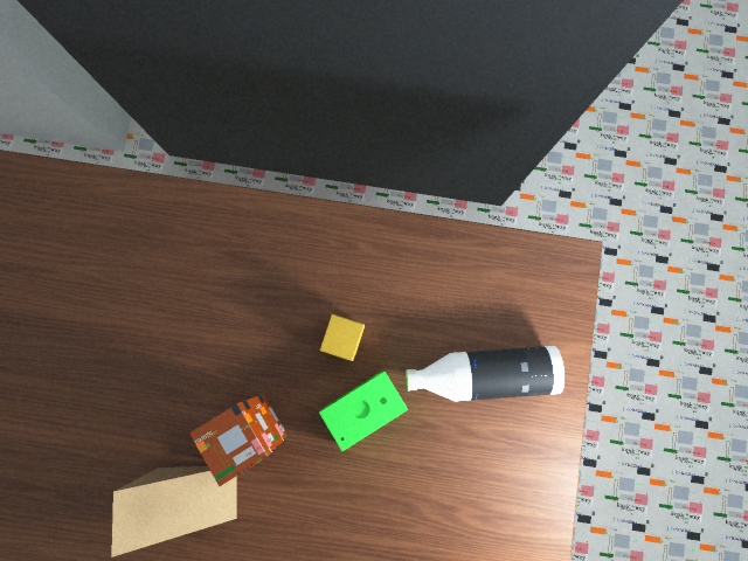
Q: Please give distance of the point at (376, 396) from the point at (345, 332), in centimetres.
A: 10cm
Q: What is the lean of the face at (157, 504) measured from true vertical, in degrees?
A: 37°
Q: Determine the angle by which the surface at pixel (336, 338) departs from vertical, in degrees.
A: 90°
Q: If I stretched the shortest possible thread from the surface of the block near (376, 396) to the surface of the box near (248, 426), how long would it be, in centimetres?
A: 6cm
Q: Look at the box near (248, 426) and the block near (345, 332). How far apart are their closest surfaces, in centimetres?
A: 11cm
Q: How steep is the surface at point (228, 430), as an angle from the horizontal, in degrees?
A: 0°
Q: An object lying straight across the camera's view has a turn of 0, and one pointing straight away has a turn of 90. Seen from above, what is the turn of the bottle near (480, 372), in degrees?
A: 4°
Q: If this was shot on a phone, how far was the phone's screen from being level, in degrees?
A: 8°
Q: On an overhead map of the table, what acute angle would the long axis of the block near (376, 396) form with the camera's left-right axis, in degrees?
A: 32°
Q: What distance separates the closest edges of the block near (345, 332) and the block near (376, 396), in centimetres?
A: 4cm
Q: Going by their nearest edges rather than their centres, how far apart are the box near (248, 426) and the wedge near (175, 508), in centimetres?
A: 2cm
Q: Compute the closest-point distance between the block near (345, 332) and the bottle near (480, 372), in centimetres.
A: 8cm
